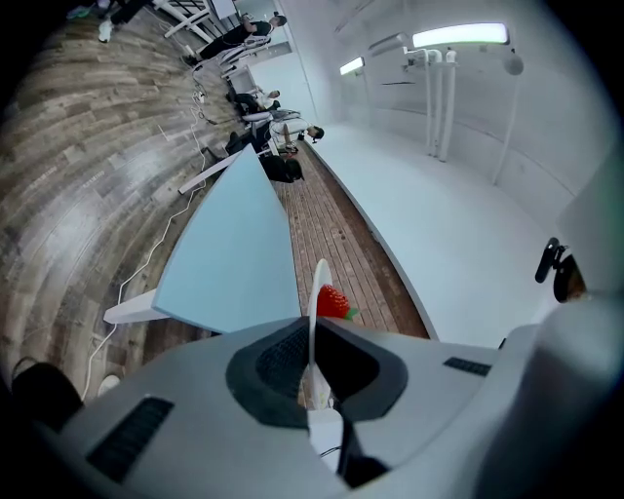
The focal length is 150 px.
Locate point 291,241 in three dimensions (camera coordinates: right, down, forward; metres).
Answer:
(-0.191, -0.062, 1.296)

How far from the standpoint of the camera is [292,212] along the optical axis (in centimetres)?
154.4

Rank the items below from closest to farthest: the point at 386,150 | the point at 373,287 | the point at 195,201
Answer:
the point at 373,287 → the point at 195,201 → the point at 386,150

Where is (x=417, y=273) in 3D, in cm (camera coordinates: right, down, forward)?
(59.4, 14.3, 72.3)

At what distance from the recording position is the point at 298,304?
0.909 meters

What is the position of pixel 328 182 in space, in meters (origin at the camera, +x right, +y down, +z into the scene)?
(0.195, -0.823, 1.752)

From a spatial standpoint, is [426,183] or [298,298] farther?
[426,183]

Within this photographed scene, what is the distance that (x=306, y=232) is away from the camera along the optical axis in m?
1.318

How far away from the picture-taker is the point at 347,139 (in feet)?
7.657

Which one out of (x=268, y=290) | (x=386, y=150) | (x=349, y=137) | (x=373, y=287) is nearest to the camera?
(x=268, y=290)

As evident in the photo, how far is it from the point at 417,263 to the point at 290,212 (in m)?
1.268

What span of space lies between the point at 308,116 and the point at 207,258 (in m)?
4.928

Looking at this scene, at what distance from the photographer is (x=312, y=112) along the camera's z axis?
3.334 metres

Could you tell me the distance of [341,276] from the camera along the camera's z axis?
3.233 feet

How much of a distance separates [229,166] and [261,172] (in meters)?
0.499

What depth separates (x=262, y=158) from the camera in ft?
4.113

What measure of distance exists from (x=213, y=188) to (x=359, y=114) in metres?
4.413

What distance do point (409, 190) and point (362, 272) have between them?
878mm

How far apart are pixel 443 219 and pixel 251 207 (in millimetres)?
1271

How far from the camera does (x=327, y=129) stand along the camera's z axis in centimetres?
335.6

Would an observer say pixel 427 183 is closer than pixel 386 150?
Yes

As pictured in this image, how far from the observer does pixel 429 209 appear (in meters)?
0.957

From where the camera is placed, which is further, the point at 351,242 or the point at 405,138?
the point at 405,138
